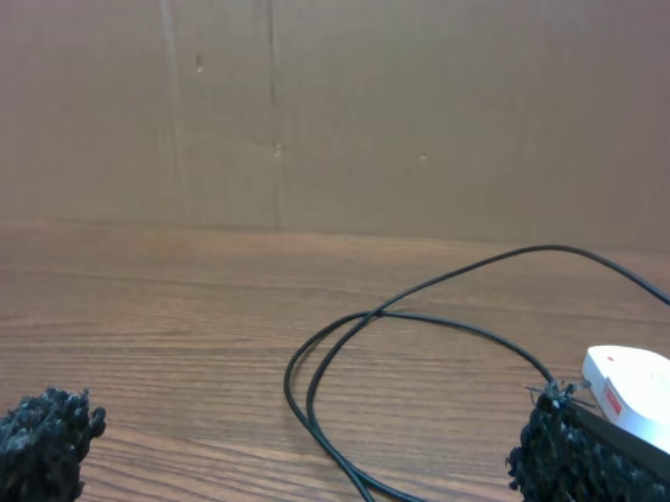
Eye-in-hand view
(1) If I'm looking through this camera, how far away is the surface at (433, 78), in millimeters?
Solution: 546 millimeters
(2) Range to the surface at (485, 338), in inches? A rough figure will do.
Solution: 17 inches
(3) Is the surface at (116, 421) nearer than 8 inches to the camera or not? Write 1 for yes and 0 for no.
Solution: 0
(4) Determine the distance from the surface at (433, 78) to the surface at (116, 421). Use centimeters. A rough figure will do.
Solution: 49 centimeters
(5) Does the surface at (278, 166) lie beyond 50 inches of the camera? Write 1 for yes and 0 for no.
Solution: 0
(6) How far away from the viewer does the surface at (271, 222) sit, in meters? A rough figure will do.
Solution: 0.65 meters
